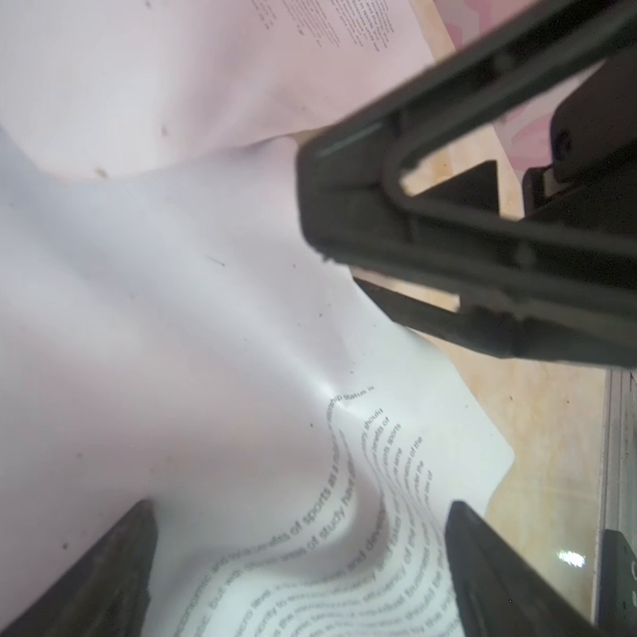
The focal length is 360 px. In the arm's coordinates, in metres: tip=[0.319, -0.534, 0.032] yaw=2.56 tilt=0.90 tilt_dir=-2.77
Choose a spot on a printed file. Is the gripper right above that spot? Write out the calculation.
Printed file: at (297, 386)
Spot straight below the gripper: (247, 505)
Gap right in the picture ≈ 0.019 m
Gap up in the picture ≈ 0.035 m
Picture right, in the arm's axes = (cos(yaw), sin(yaw)) = (cos(2.56), sin(2.56)) = (-0.836, 0.549)
Picture up, in the arm's axes = (-sin(yaw), cos(yaw)) = (-0.549, -0.836)
Move = gap right * picture right + gap up * picture up = 0.019 * (-0.836, 0.549) + 0.035 * (-0.549, -0.836) = (-0.035, -0.019) m
Goal = tip + move = (0.319, -0.534) + (-0.035, -0.019) = (0.284, -0.553) m
Distance to move = sqrt((-0.035)^2 + (-0.019)^2) = 0.040 m
Lined up (within 0.02 m)? 0.040 >= 0.02, so no
